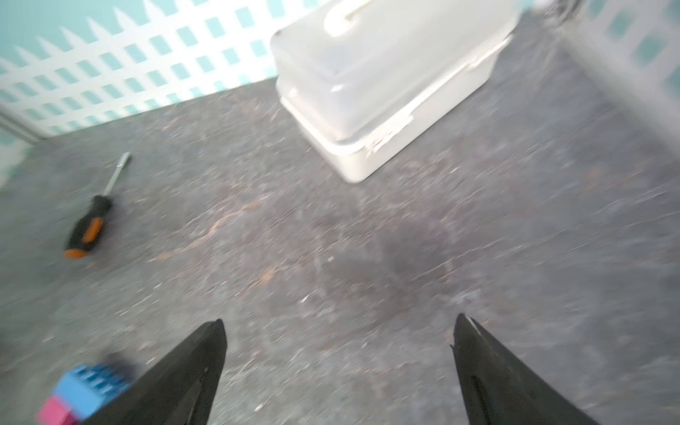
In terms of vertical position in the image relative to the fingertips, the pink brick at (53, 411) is further down.
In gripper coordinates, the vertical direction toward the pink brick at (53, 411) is down.
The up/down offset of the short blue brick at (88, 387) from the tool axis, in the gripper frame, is 6.6 inches down.
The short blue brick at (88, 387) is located 12.0 inches from the end effector's fingertips.
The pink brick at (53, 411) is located 13.4 inches from the end effector's fingertips.
